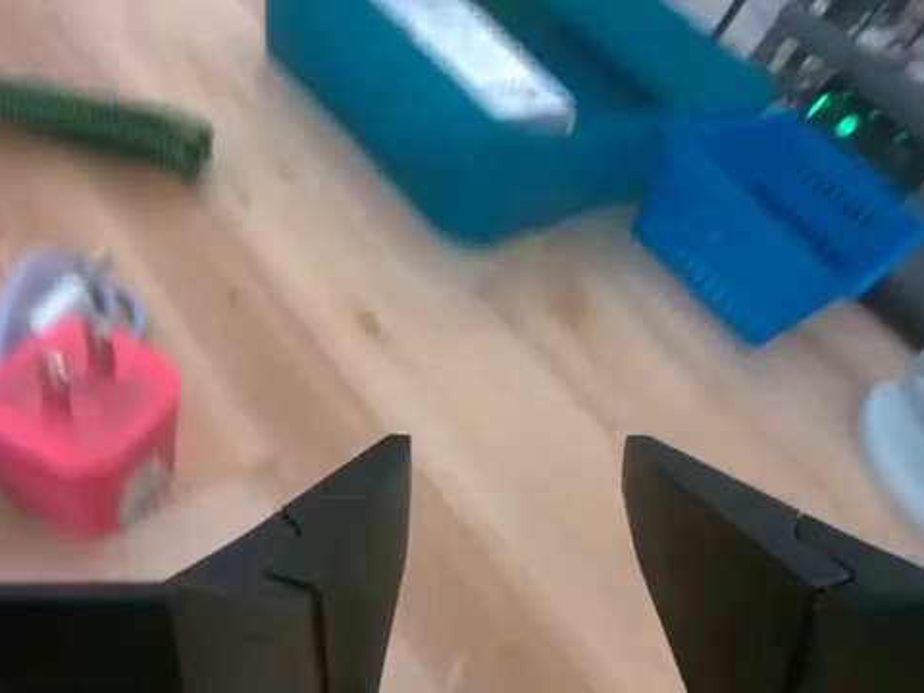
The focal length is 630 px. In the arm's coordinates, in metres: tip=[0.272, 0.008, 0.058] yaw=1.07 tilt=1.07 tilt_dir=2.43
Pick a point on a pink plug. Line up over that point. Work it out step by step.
Pink plug: pixel (74, 434)
Going straight down, the gripper lands at: (384, 599)
Error right in the image ≈ -0.080 m
Error up in the image ≈ 0.014 m
Image right, in the arm's axes = (cos(yaw), sin(yaw)) = (cos(1.07), sin(1.07)) = (0.480, 0.877)
Image up, in the arm's axes = (-sin(yaw), cos(yaw)) = (-0.877, 0.480)
Move = error right * image right + error up * image up = -0.080 * (0.480, 0.877) + 0.014 * (-0.877, 0.480) = (-0.051, -0.063) m
Goal = tip + move = (0.272, 0.008) + (-0.051, -0.063) = (0.221, -0.055) m
Distance to move = sqrt((-0.051)^2 + (-0.063)^2) = 0.081 m
Lined up before the move (within 0.02 m)? 0.081 >= 0.02, so no
